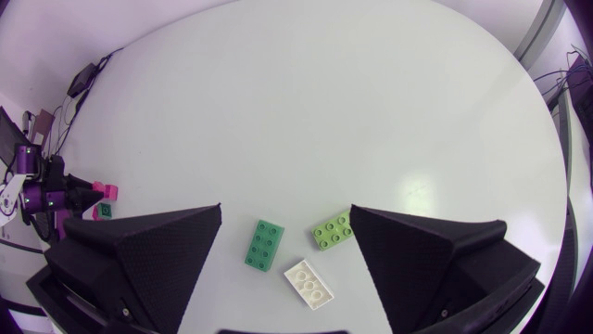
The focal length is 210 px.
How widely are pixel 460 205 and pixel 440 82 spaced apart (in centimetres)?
21.9

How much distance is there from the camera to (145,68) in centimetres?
47.1

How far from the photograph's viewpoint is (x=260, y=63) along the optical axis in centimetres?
37.3

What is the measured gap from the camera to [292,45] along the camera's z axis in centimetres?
37.5

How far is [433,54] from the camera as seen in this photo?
31.6cm

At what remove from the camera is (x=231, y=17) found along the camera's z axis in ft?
1.510

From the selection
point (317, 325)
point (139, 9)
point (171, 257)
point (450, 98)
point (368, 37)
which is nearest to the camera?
point (171, 257)

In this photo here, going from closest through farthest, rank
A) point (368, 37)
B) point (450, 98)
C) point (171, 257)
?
point (171, 257)
point (450, 98)
point (368, 37)

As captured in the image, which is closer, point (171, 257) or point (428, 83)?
point (171, 257)

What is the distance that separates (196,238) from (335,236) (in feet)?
0.625

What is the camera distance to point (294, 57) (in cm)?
36.3

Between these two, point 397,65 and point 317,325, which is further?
point 397,65

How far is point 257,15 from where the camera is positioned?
0.439 metres

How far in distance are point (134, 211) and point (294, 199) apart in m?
0.314

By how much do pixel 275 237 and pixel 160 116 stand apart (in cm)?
34.2

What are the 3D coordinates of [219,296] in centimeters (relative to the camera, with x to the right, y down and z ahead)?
(-10.2, 20.6, 24.9)

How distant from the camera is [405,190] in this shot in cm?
25.3

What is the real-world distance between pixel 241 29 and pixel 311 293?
1.743 feet

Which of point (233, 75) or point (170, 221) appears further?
point (233, 75)

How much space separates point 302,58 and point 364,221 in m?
0.336

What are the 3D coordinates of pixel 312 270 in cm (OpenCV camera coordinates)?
(2.8, 13.4, 22.2)

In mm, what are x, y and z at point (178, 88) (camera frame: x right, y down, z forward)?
(-240, -147, 399)

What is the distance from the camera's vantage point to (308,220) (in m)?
0.266
